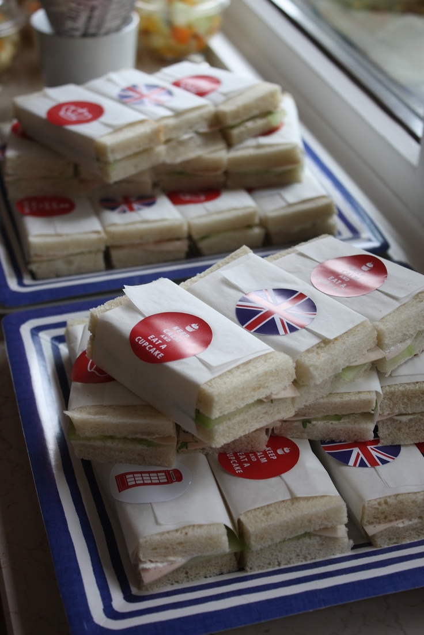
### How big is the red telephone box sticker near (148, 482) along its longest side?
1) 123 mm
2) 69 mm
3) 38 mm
3)

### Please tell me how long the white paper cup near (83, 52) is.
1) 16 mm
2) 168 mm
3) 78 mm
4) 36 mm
3)

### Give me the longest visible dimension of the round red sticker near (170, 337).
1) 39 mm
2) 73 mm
1)

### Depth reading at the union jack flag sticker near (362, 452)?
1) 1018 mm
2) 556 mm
2)

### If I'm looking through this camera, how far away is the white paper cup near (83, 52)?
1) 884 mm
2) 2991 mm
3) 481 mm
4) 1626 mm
1)

